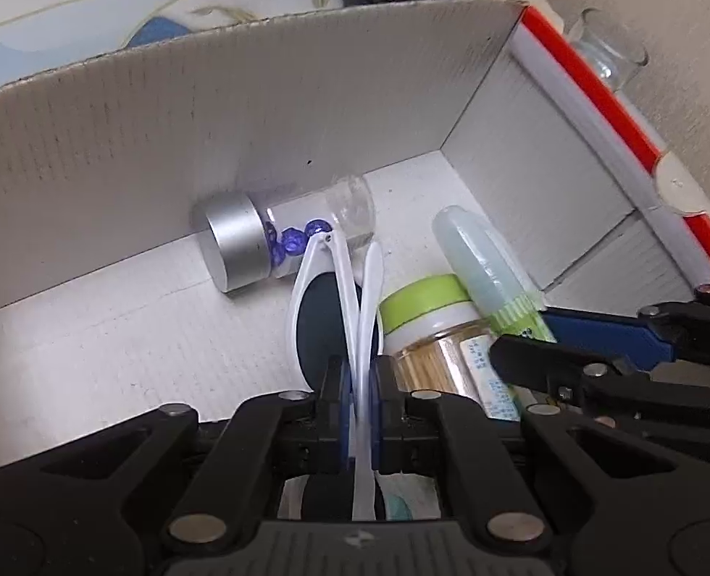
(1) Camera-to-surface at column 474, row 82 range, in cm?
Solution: Approximately 25.0cm
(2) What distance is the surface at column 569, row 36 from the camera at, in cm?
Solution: Approximately 29.7cm
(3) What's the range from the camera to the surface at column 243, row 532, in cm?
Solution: Approximately 6.2cm
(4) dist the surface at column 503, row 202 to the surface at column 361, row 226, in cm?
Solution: Approximately 8.1cm
